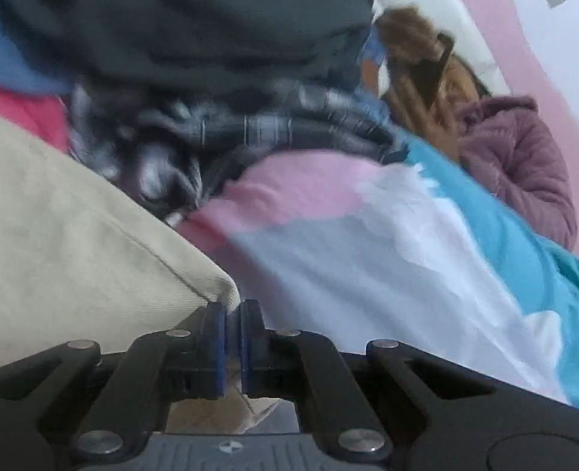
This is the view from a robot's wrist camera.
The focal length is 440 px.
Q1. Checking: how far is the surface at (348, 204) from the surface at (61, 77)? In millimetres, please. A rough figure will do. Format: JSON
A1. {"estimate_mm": 234}

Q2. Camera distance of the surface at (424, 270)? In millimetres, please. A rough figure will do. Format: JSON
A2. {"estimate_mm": 198}

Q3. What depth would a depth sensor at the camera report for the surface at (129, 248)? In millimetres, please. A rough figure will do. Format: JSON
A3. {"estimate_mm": 152}

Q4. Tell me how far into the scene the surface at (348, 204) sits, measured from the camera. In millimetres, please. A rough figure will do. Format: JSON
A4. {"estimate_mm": 236}

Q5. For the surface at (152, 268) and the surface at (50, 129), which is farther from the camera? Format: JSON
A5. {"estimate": "surface at (50, 129)"}

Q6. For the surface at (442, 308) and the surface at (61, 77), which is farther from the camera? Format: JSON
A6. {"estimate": "surface at (61, 77)"}

